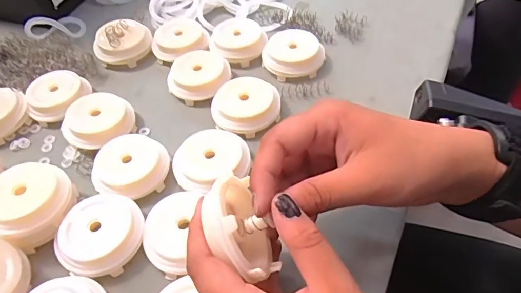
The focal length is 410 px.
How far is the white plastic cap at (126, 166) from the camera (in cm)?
31.5
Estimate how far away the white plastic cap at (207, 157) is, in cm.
31.4
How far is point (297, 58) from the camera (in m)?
0.381
